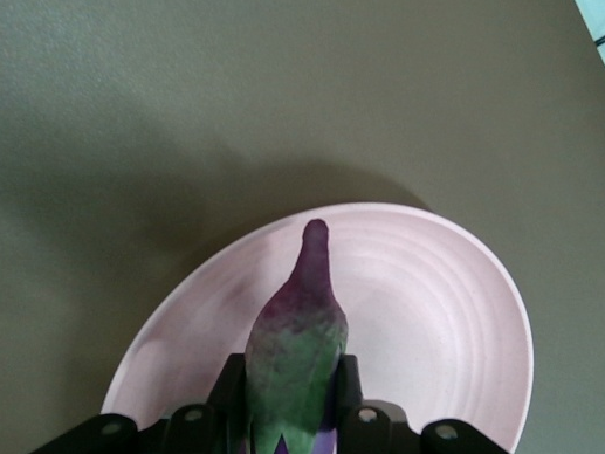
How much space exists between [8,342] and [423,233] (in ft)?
0.545

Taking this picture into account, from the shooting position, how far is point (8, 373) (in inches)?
6.73

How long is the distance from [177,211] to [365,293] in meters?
0.090

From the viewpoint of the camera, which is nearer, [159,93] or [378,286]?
[159,93]

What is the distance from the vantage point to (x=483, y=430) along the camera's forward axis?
0.765 ft

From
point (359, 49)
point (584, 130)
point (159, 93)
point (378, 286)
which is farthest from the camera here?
point (584, 130)

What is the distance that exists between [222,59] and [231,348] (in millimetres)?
116

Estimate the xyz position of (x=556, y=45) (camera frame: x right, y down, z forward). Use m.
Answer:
(0.127, -0.091, 0.220)

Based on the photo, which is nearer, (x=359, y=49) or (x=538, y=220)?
(x=359, y=49)

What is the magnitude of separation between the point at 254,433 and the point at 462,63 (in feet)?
0.581

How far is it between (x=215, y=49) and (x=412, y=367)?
0.172 meters

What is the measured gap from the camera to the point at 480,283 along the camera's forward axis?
0.685ft

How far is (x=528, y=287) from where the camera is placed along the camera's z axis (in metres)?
0.248

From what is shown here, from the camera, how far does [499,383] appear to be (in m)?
0.228

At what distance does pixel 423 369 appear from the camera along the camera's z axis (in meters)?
0.228

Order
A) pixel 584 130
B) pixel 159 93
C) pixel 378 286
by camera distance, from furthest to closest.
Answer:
1. pixel 584 130
2. pixel 378 286
3. pixel 159 93

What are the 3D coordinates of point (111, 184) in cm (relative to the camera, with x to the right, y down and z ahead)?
(-7.0, -1.6, 16.9)

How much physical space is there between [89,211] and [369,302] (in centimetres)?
12.3

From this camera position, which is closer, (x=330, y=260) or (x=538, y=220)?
(x=330, y=260)

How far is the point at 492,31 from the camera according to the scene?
0.678 ft

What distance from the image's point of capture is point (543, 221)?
24.1cm

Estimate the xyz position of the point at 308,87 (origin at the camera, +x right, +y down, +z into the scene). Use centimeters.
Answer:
(0.3, -5.7, 18.5)

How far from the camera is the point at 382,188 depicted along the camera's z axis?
8.06 inches
